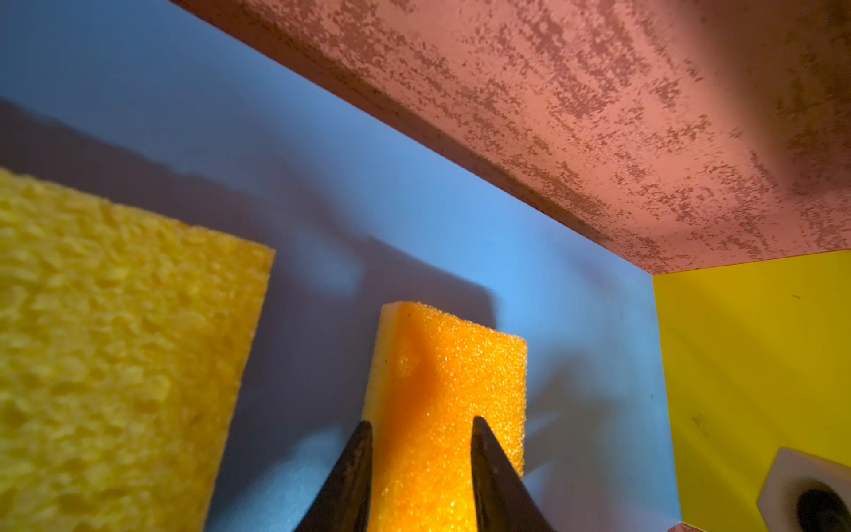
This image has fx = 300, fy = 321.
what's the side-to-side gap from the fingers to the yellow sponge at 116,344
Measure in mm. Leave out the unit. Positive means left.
67
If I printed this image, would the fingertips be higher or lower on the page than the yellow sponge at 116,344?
lower
